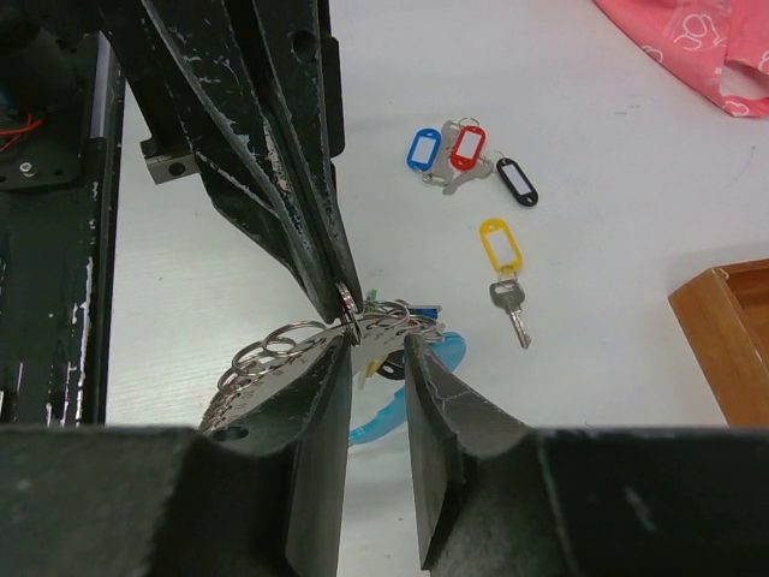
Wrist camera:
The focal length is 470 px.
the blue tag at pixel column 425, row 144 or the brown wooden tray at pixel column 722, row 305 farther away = blue tag
